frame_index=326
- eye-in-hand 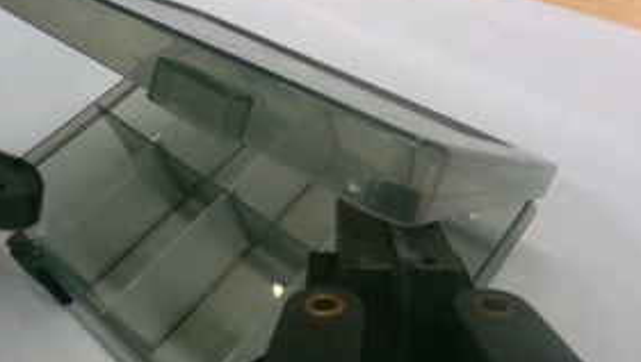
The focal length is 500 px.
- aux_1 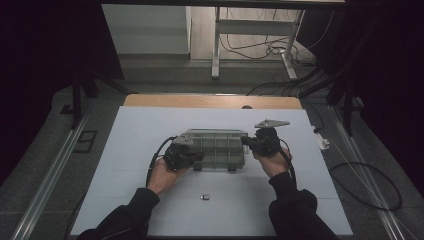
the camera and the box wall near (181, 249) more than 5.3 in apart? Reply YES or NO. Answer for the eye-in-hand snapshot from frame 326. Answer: YES
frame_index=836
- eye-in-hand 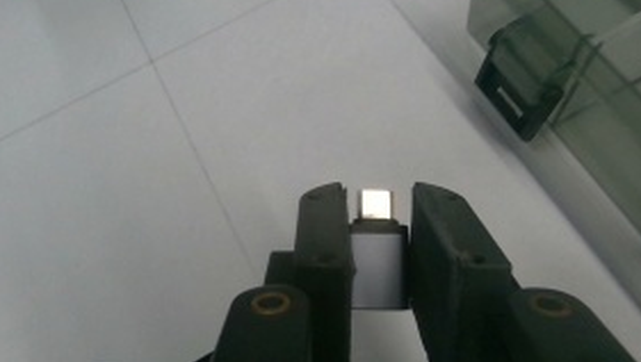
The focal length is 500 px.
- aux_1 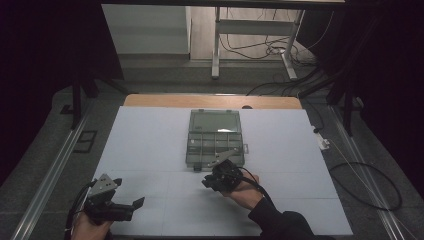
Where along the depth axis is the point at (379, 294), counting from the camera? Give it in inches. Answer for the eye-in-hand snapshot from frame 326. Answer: 3.0 in
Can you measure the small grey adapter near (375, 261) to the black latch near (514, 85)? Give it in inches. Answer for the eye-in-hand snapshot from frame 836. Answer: 3.2 in
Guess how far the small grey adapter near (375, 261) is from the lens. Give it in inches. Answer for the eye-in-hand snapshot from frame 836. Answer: 3.6 in
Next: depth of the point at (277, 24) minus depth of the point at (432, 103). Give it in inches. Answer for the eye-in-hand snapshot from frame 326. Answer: 2.6 in
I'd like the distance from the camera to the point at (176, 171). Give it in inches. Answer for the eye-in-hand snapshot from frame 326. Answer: 9.0 in
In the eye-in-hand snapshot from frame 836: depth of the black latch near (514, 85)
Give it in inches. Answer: 5.6 in
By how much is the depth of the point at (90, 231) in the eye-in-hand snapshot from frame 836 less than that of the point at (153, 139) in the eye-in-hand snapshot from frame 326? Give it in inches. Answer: 2.1 in
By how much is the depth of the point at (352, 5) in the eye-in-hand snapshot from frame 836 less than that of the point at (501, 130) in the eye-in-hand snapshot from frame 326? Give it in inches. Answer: 2.2 in
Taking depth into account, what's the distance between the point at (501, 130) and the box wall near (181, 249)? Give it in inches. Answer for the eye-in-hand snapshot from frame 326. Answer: 6.5 in
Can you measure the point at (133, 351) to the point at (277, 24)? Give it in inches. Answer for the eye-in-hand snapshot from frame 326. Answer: 9.3 in
